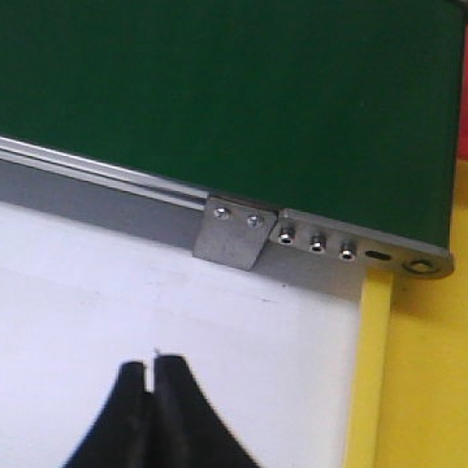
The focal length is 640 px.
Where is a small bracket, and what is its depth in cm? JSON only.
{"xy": [235, 229], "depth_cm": 31.3}
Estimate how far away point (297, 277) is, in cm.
35.3
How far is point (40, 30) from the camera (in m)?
0.327
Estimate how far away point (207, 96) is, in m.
0.316
